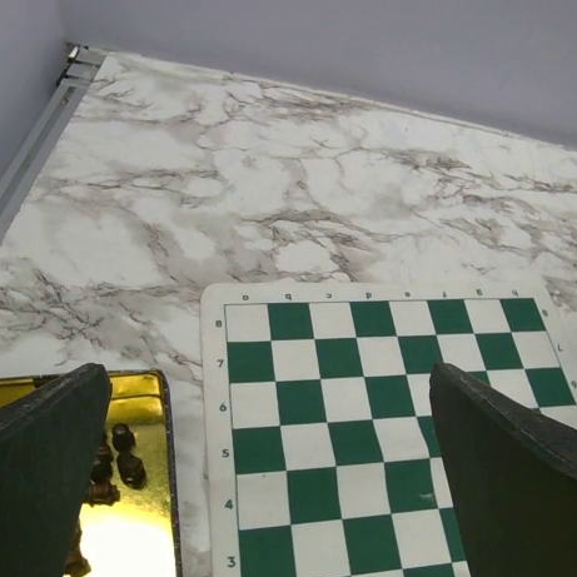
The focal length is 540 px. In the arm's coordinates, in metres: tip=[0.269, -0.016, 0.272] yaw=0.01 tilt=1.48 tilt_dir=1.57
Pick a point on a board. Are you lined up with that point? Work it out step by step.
Board: pixel (334, 528)
Spot straight below the gripper: (224, 554)
Error right in the picture ≈ 0.076 m
Error up in the picture ≈ 0.019 m
Picture right, in the arm's axes = (cos(yaw), sin(yaw)) = (cos(0.01), sin(0.01)) = (1.000, 0.010)
Picture up, in the arm's axes = (-sin(yaw), cos(yaw)) = (-0.010, 1.000)
Move = error right × picture right + error up × picture up = 0.076 × (1.000, 0.010) + 0.019 × (-0.010, 1.000) = (0.076, 0.020) m
Target = tip + move = (0.269, -0.016) + (0.076, 0.020) = (0.345, 0.004) m
Distance to move = √(0.076² + 0.020²) = 0.079 m
Lined up (within 0.02 m)? 0.079 ≥ 0.02, so no
